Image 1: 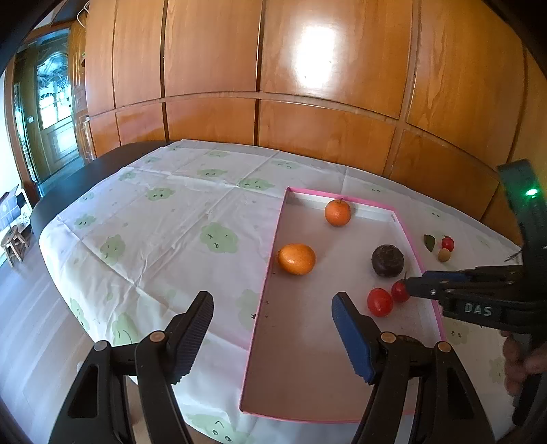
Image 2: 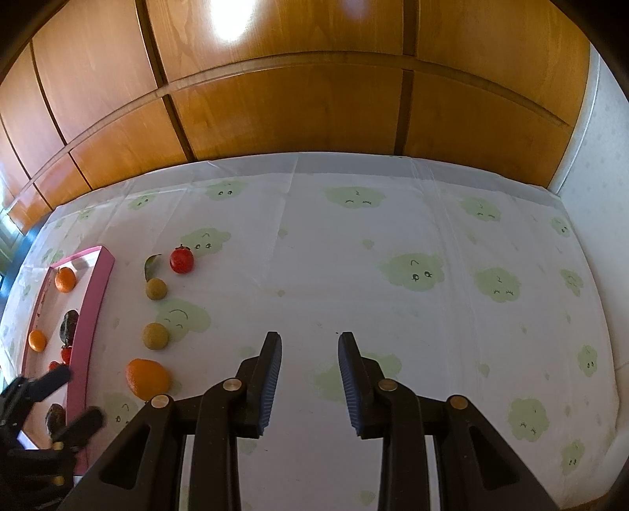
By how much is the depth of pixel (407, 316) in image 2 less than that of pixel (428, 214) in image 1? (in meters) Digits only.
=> 0.176
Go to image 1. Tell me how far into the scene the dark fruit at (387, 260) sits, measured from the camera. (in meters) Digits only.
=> 0.225
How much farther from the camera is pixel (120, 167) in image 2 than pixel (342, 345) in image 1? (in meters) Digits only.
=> 0.224
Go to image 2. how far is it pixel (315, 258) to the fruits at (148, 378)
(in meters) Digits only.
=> 0.193
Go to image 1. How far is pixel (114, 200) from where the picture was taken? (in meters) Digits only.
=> 0.340
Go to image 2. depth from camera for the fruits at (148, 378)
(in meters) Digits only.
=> 0.151
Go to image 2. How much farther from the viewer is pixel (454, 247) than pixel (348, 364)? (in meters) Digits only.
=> 0.146
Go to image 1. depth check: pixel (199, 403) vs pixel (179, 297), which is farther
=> pixel (179, 297)
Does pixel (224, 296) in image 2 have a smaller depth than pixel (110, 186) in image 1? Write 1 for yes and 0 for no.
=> 1
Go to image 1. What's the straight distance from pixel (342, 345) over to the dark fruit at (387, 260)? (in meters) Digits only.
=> 0.118
